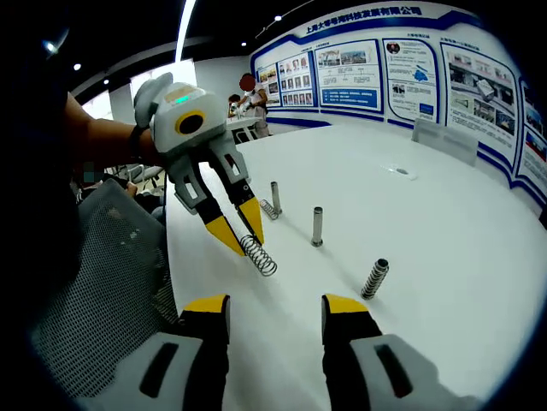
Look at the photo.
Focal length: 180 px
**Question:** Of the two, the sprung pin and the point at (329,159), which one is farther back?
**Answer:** The point at (329,159)

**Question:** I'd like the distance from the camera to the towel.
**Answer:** This photo doesn't show any towel.

